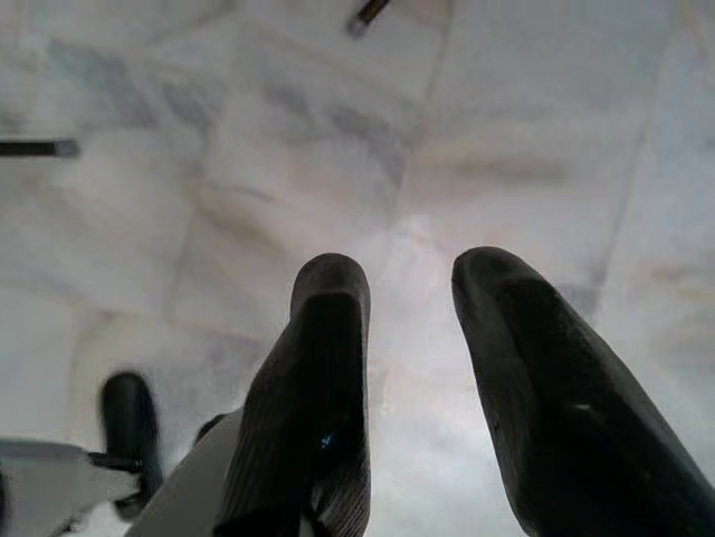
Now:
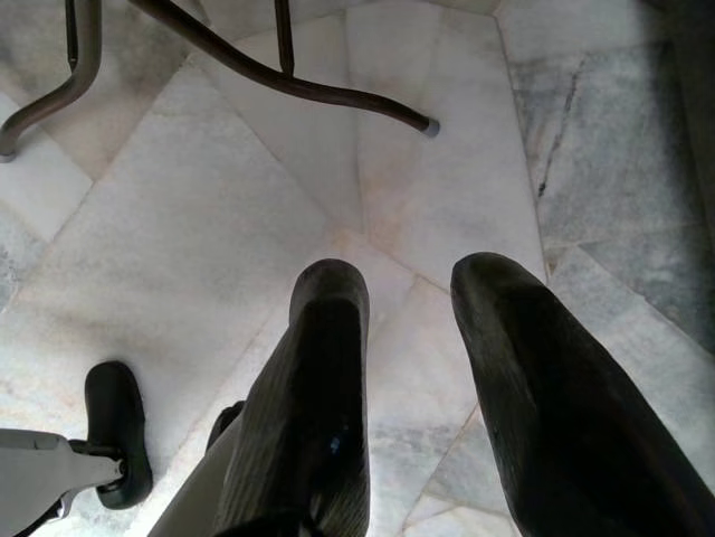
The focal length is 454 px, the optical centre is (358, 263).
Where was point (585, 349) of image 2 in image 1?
on the gripper
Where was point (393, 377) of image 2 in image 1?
[370, 290]
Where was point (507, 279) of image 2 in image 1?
on the gripper
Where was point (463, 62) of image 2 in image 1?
out of view
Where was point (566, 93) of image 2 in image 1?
out of view
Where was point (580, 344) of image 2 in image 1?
on the gripper
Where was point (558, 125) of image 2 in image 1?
out of view
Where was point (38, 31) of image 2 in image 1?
out of view
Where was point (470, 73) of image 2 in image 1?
out of view
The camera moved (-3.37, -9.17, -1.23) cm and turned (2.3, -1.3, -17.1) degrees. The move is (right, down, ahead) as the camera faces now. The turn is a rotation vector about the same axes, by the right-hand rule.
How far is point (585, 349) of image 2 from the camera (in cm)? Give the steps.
Match in image 1: it moves with the camera, so can't triangulate
Depth by eye ≈ 6.5 cm
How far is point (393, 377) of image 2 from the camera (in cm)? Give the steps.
Match in image 1: (370, 290)
Lens distortion: small
Without the rotation = (370, 290) rotated by (-2.3, 1.3, 17.1) degrees = (369, 312)
Shift in y = 312 - 377 = -65 px
Pixels from centre = 312 - 263 = 49 px
Depth = (focal length × move down - pixels from centre × move ahead) / shift = (454 × (-9.17) - 49 × (-1.23)) / (-65) = (-4163.18 - (-60.27)) / (-65) = -4102.91 / (-65) = 63.1 cm
